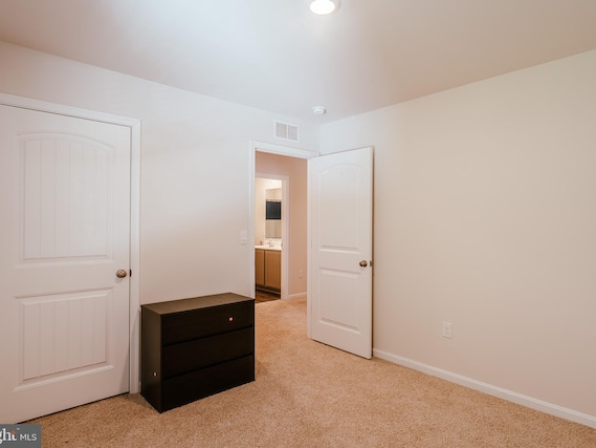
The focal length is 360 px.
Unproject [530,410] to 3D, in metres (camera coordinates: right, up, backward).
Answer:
(1.63, -1.30, -2.50)

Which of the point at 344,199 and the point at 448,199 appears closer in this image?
the point at 448,199

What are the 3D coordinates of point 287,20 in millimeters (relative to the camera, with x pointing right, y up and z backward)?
(-58, 1136, -2019)

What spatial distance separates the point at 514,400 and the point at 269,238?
17.5 feet

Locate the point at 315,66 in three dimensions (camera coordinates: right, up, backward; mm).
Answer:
(129, 1129, -2592)

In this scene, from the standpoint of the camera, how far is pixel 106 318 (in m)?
2.69

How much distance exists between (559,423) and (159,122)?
3.60m

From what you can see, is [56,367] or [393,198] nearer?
[56,367]

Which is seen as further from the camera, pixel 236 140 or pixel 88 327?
pixel 236 140

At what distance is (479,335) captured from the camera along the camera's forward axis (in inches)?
112

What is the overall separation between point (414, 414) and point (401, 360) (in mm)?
919

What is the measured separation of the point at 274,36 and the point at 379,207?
1931 mm

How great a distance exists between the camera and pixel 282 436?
2.20 metres

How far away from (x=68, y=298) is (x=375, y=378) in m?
2.44

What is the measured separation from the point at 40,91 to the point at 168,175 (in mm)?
977

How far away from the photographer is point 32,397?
2.40 meters

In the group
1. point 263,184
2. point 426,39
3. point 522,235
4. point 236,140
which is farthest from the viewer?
point 263,184

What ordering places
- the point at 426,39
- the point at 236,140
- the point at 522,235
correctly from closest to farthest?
the point at 426,39 → the point at 522,235 → the point at 236,140

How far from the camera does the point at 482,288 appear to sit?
282 cm

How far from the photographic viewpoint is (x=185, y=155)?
308cm

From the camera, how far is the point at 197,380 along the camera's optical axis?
2665 millimetres

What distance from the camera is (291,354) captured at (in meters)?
3.59

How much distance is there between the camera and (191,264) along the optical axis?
310 cm
